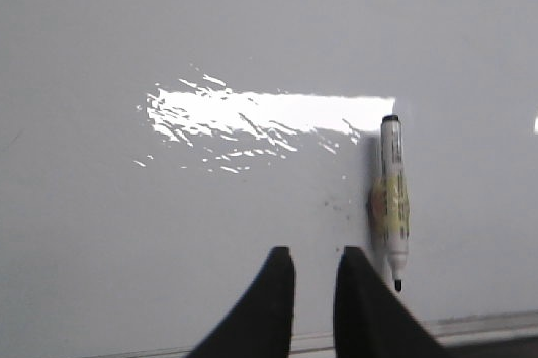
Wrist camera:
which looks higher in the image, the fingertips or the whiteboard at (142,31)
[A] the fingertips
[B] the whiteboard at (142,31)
B
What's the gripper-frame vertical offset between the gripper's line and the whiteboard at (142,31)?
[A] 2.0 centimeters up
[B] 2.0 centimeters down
A
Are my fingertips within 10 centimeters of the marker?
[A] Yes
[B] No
B
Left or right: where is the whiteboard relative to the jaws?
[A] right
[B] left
B
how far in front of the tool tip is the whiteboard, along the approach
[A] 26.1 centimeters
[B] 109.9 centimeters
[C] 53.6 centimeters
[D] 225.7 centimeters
A
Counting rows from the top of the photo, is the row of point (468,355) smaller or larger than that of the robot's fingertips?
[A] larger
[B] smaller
A
